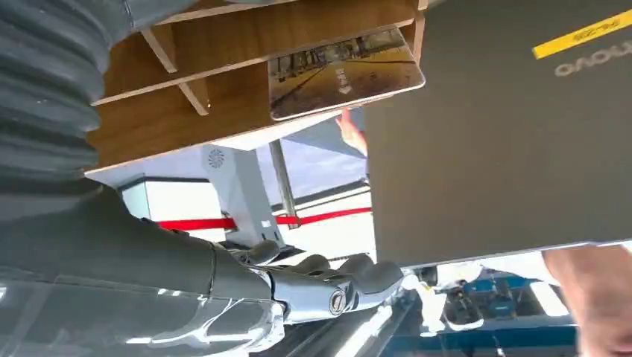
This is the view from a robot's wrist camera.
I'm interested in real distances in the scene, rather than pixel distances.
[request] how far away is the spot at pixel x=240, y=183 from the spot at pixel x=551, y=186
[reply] about 137.5 centimetres
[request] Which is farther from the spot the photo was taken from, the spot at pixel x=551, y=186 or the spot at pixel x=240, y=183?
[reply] the spot at pixel x=240, y=183
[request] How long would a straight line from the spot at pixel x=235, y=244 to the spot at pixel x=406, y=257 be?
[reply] about 132.2 centimetres
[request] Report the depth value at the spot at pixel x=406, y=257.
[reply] about 23.3 centimetres
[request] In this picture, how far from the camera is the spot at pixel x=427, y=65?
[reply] about 29.2 centimetres
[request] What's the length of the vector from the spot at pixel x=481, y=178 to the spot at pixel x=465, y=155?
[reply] about 2.2 centimetres
